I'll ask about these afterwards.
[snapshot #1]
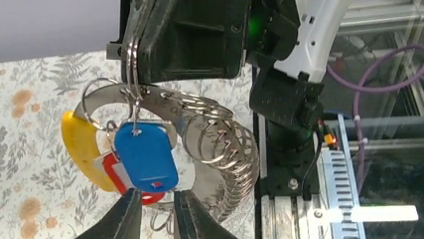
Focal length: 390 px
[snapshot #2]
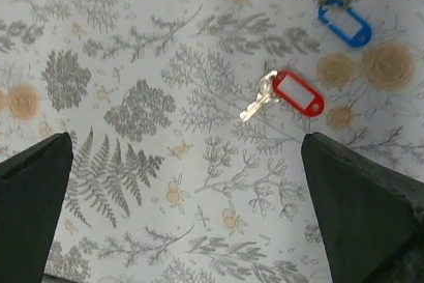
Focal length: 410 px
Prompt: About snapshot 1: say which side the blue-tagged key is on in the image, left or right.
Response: left

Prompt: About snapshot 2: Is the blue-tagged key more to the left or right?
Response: right

